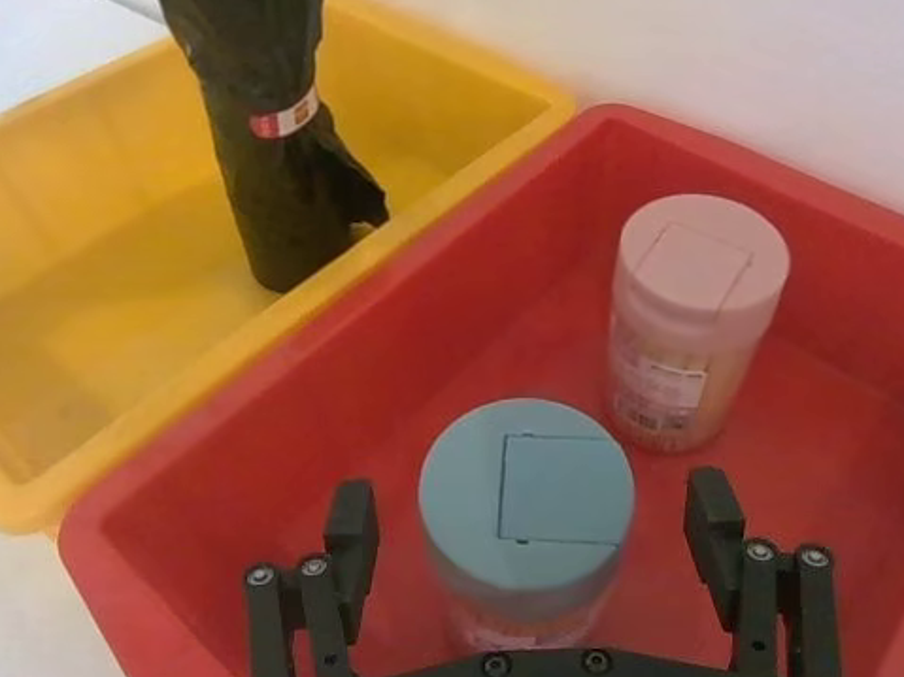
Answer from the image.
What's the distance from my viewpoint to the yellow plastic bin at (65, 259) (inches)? ~13.1 in.
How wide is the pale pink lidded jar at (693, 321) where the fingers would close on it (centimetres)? ~4.6 cm.
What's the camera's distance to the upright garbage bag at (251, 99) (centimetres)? ~24.3 cm.
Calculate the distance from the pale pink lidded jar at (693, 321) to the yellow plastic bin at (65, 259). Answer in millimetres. ~283 mm.
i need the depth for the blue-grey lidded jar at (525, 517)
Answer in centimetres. ~16.3 cm.
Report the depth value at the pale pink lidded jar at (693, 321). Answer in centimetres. ~20.9 cm.
